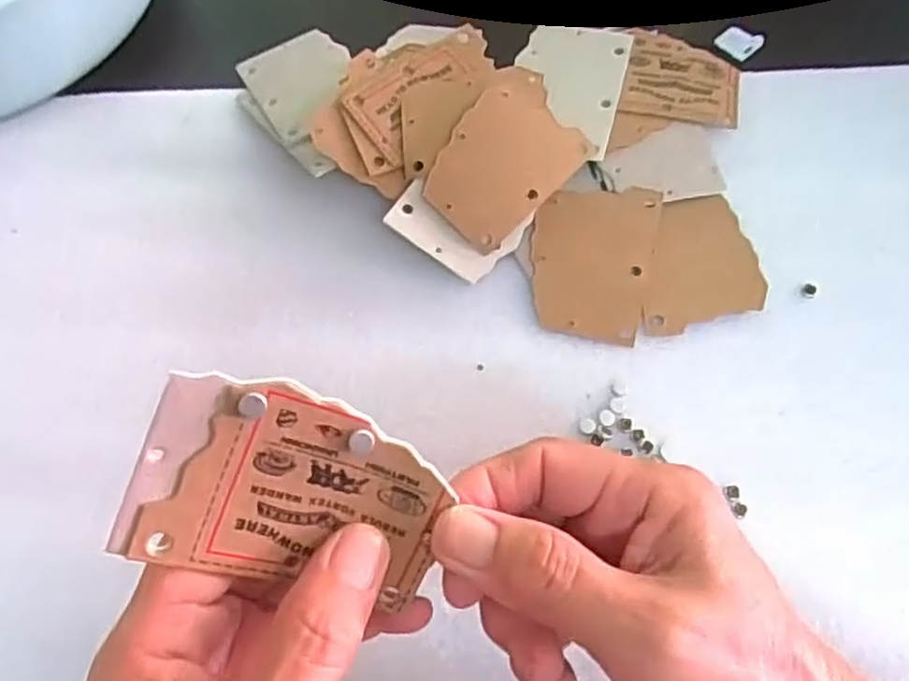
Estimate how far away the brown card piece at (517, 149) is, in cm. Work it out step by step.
Opposite edges: (424, 199), (542, 81)
Actual span ≈ 7.9 cm
Apparent span = √((542 - 424)² + (199 - 81)²) = 167 px
Focal length ≈ 740 px
Depth = focal length · actual span / apparent span = 740 · 7.9 / 167 = 35.0 cm
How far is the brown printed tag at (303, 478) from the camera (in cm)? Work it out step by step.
Opposite edges: (143, 442), (454, 505)
Actual span ≈ 8.6 cm
Apparent span = √((454 - 143)² + (505 - 442)²) = 317 px
Depth = focal length · actual span / apparent span = 740 · 8.6 / 317 = 20.1 cm
